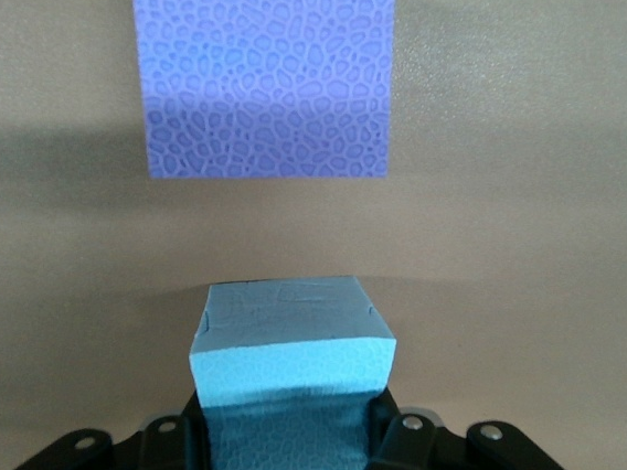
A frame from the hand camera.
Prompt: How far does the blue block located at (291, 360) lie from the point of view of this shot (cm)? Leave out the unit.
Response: 12.0

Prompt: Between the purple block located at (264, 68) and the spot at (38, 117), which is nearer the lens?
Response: purple block located at (264, 68)

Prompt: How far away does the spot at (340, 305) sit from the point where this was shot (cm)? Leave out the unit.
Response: 14.8

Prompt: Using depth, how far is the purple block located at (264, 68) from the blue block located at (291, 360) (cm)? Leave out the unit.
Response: 7.7

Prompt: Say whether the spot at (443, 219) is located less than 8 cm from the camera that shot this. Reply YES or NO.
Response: NO

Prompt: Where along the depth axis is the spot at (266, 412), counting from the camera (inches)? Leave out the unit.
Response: 4.9

